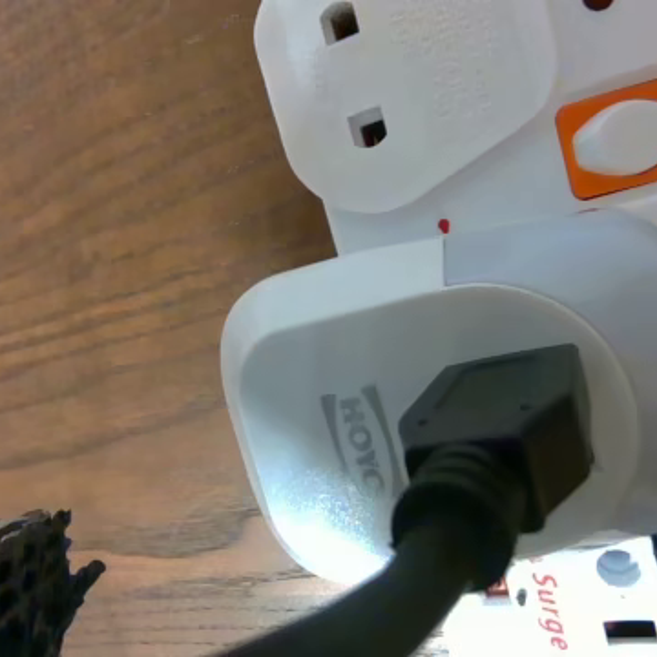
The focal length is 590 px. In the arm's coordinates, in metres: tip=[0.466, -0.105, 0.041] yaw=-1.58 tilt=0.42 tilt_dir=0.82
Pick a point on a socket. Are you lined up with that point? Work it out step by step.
Socket: pixel (493, 110)
Where the gripper would land: (338, 543)
Offset right in the image ≈ 0.019 m
Offset up in the image ≈ 0.068 m
Image right, in the arm's axes = (cos(yaw), sin(yaw)) = (cos(-1.58), sin(-1.58)) = (-0.009, -1.000)
Image up, in the arm's axes = (-sin(yaw), cos(yaw)) = (1.000, -0.009)
Move = offset right × image right + offset up × image up = 0.019 × (-0.009, -1.000) + 0.068 × (1.000, -0.009) = (0.068, -0.020) m
Goal = tip + move = (0.466, -0.105) + (0.068, -0.020) = (0.534, -0.125) m
Length of the move = √(0.068² + (-0.020)²) = 0.071 m
Lined up (within 0.02 m)? 0.071 ≥ 0.02, so no
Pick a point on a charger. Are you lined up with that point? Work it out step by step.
Charger: pixel (480, 438)
Where the gripper would land: (338, 543)
Offset right in the image ≈ 0.025 m
Offset up in the image ≈ 0.033 m
Image right, in the arm's axes = (cos(yaw), sin(yaw)) = (cos(-1.58), sin(-1.58)) = (-0.009, -1.000)
Image up, in the arm's axes = (-sin(yaw), cos(yaw)) = (1.000, -0.009)
Move = offset right × image right + offset up × image up = 0.025 × (-0.009, -1.000) + 0.033 × (1.000, -0.009) = (0.033, -0.025) m
Goal = tip + move = (0.466, -0.105) + (0.033, -0.025) = (0.499, -0.130) m
Length of the move = √(0.033² + (-0.025)²) = 0.041 m
Lined up (within 0.02 m)? 0.041 ≥ 0.02, so no
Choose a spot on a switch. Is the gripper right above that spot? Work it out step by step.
Switch: pixel (628, 135)
Where the gripper would land: (338, 543)
Offset right in the image ≈ 0.040 m
Offset up in the image ≈ 0.064 m
Image right, in the arm's axes = (cos(yaw), sin(yaw)) = (cos(-1.58), sin(-1.58)) = (-0.009, -1.000)
Image up, in the arm's axes = (-sin(yaw), cos(yaw)) = (1.000, -0.009)
Move = offset right × image right + offset up × image up = 0.040 × (-0.009, -1.000) + 0.064 × (1.000, -0.009) = (0.064, -0.041) m
Goal = tip + move = (0.466, -0.105) + (0.064, -0.041) = (0.530, -0.146) m
Length of the move = √(0.064² + (-0.041)²) = 0.076 m
Lined up (within 0.02 m)? 0.076 ≥ 0.02, so no
